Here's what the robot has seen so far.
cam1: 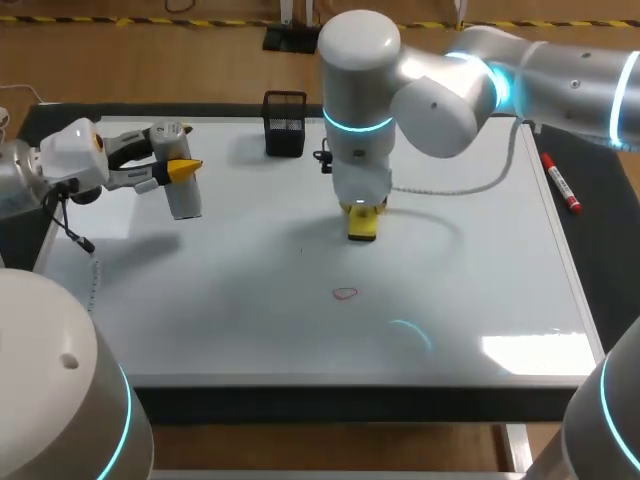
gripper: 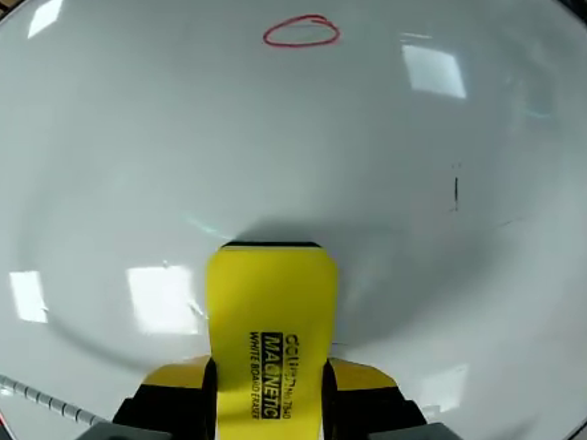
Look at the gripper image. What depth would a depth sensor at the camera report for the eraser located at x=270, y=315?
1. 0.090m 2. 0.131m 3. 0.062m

1.

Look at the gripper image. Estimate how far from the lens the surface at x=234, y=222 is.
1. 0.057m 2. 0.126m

2.

